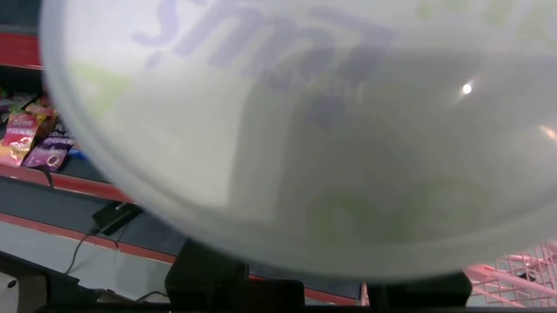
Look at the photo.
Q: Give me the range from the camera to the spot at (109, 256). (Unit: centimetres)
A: 109.1
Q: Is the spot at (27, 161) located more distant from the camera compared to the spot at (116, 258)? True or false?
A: False.
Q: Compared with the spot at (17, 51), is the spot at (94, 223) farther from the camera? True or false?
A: True.
